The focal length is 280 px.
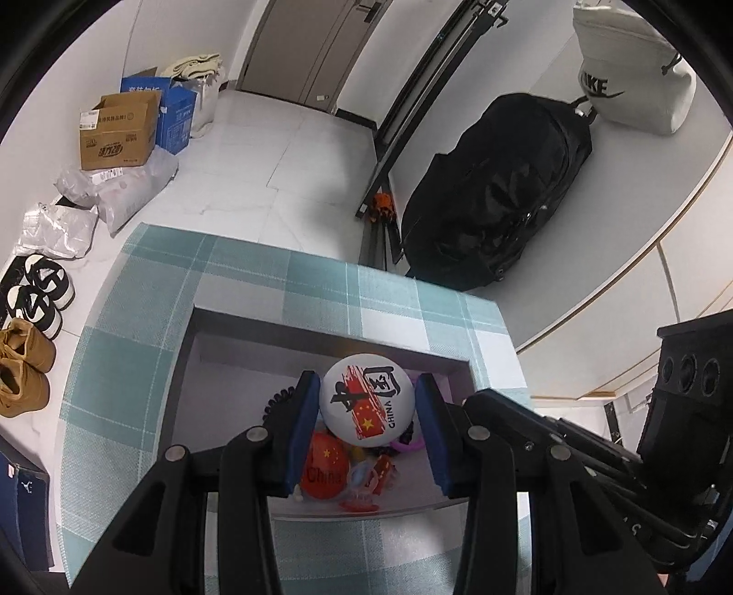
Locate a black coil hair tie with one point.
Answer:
(277,398)

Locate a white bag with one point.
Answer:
(628,87)

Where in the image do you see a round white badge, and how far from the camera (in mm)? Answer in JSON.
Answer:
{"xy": [362, 398], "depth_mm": 113}

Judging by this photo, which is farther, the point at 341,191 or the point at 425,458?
the point at 341,191

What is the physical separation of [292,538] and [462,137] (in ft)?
2.062

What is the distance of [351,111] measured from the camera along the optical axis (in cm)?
188.7

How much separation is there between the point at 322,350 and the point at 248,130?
1595mm

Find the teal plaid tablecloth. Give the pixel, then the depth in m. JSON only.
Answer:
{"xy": [138, 366], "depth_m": 0.140}

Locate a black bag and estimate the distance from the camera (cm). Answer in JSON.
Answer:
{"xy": [495, 192], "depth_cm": 38.1}

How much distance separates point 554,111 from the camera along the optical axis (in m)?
0.292

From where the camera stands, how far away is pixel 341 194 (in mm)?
1174

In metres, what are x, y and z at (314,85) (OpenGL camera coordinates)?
(-0.405, 1.785, -1.668)

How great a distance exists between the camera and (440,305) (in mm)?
313

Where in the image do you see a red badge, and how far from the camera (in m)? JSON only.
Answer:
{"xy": [325, 467], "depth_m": 0.149}

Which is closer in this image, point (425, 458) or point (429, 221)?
point (425, 458)

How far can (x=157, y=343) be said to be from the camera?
156 mm

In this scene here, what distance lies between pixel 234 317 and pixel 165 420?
0.209ft

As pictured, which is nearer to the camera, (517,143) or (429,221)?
(517,143)

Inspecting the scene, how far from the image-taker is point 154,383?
141 mm

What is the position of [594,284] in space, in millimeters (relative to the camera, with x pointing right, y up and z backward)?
(353, 42, -328)

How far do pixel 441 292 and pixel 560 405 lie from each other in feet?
3.478

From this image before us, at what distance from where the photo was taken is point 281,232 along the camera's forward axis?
882 millimetres

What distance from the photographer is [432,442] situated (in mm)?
85
